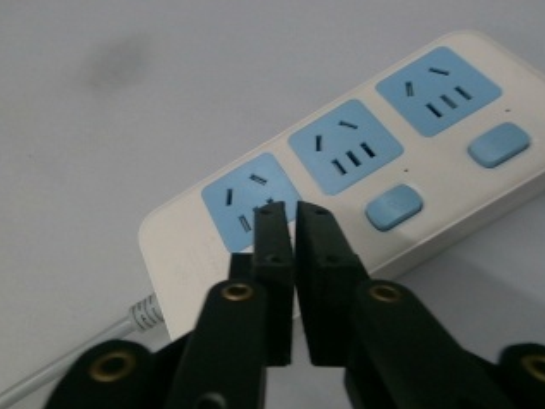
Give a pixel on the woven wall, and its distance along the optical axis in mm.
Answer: not in this picture
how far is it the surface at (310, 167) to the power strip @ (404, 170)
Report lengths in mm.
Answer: 34
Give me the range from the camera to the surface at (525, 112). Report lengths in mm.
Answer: 135
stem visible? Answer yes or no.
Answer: no
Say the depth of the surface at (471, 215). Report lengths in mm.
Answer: 128
